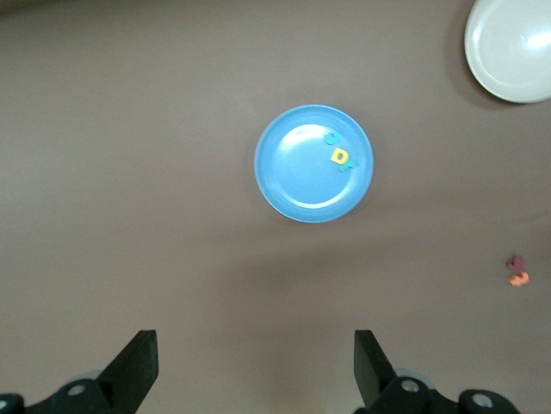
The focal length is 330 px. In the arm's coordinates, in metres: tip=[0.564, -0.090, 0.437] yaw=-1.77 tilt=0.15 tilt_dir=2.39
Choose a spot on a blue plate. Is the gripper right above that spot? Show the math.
Blue plate: at (314, 153)
Going straight down, the gripper lands at: (292, 192)
Offset right in the picture ≈ 0.039 m
Offset up in the picture ≈ 0.067 m
Picture right, in the arm's axes = (cos(yaw), sin(yaw)) = (cos(-1.77), sin(-1.77)) = (-0.198, -0.980)
Picture up, in the arm's axes = (-sin(yaw), cos(yaw)) = (0.980, -0.198)
Move = offset right × picture right + offset up × picture up = 0.039 × (-0.198, -0.980) + 0.067 × (0.980, -0.198) = (0.058, -0.051) m
Target = tip + move = (0.564, -0.090) + (0.058, -0.051) = (0.622, -0.141) m
Length of the move = √(0.058² + (-0.051)²) = 0.077 m
Lined up (within 0.02 m)? 0.077 ≥ 0.02, so no
